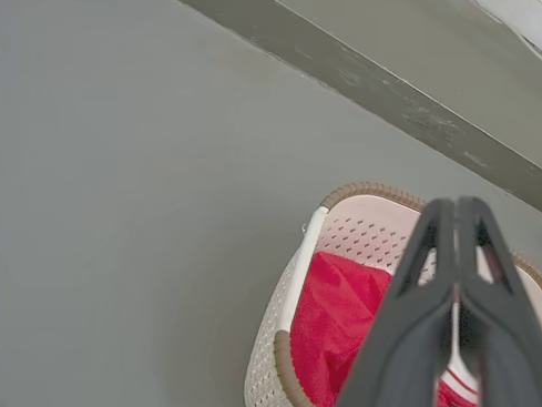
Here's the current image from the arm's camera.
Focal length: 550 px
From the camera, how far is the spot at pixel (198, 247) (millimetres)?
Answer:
It's about 563 mm away.
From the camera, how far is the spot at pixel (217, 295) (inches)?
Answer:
Somewhere near 21 in.
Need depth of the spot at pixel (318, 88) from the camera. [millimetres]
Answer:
735 mm.
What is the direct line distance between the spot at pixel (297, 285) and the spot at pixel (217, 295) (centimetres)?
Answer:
About 16 cm apart.
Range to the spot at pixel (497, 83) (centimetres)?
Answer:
It's about 80 cm away.
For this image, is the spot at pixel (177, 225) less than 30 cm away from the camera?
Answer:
No
